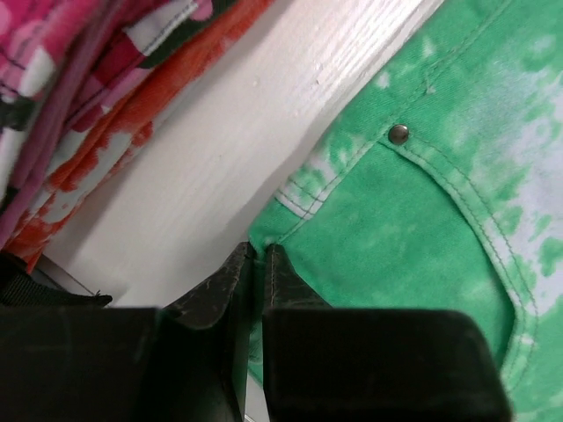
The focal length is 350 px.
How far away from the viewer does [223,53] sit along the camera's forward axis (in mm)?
143

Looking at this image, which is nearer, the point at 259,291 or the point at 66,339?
the point at 66,339

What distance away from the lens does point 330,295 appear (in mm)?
158

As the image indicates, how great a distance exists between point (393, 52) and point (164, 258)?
138mm

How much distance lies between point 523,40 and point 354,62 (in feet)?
0.202

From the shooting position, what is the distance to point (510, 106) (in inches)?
5.27

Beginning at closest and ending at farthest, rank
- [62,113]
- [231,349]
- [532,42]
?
1. [231,349]
2. [62,113]
3. [532,42]

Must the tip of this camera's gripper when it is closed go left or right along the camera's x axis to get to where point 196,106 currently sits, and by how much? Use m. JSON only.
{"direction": "left", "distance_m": 0.029}

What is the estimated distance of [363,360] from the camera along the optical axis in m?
0.031

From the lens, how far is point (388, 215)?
14.9 centimetres

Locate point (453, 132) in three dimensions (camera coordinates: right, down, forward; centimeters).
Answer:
(7.2, -3.3, 13.9)

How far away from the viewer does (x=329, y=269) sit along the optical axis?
0.512 ft

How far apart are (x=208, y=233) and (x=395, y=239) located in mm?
85

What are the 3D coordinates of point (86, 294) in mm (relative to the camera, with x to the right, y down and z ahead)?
(-99, 42, 180)

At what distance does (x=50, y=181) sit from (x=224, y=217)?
0.232 feet

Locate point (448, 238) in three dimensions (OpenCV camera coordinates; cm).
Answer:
(7.4, 1.0, 14.8)

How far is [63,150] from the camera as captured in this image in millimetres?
111

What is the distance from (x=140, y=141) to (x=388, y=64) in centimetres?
10.9

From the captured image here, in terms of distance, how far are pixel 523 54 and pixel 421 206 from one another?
0.067m

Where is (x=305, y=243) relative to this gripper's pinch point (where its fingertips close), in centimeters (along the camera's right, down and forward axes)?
(1.9, -0.3, 0.6)

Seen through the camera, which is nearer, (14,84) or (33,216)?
(14,84)

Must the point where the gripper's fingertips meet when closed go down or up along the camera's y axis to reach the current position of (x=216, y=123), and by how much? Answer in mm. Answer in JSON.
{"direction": "up", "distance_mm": 57}

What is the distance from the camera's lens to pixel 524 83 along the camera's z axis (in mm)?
131

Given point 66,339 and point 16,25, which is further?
point 16,25

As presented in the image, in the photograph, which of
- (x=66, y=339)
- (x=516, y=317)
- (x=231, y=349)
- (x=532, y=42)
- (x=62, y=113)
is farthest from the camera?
(x=516, y=317)

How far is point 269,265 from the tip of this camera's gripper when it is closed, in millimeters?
33

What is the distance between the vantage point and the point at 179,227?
166mm
